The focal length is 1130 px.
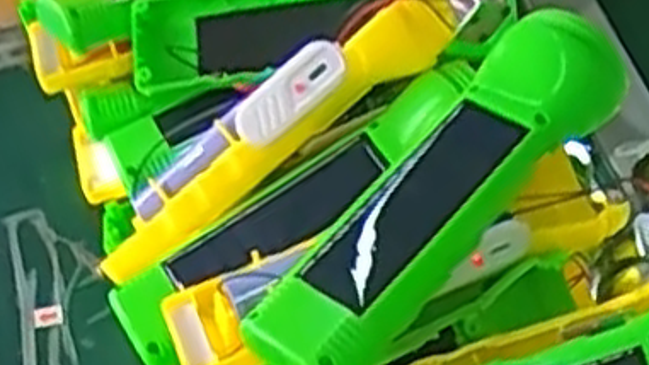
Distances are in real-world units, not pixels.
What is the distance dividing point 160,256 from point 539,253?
0.14 m

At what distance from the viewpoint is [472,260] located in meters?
0.38

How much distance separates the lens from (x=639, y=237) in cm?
41.2

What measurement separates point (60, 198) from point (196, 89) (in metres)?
0.10

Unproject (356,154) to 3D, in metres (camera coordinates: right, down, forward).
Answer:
(0.013, -0.011, 0.447)

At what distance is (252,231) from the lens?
44.0 cm

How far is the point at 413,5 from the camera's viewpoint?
1.379 ft

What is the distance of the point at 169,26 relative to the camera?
48.7 centimetres

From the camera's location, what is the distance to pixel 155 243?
0.43m

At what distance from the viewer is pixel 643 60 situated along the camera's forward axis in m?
0.64

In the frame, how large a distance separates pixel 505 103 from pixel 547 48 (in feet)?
0.09

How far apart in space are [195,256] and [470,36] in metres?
0.13

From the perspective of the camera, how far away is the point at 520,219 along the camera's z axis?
1.271 feet

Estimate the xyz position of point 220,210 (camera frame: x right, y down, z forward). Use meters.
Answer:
(-0.040, 0.011, 0.438)

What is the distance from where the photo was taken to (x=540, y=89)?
0.40m

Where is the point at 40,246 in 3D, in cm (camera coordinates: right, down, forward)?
(-13.2, 3.0, 52.5)

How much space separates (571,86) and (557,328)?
87 mm

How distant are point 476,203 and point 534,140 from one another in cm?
3.3
